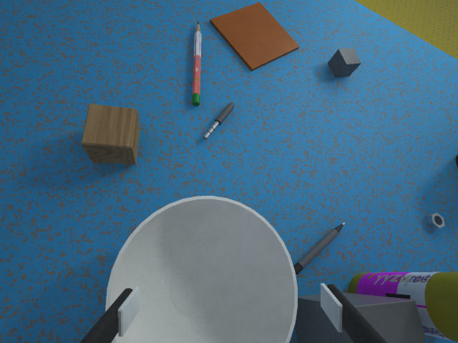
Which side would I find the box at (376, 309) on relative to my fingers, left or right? Right.
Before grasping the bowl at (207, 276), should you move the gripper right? No.
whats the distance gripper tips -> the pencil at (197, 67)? Around 0.306 meters.
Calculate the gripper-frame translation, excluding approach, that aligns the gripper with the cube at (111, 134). Left 0.114 meters, then up 0.096 meters.
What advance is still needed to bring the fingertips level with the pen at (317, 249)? Around 0.171 meters.
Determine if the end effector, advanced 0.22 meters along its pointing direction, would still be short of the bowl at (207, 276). No.
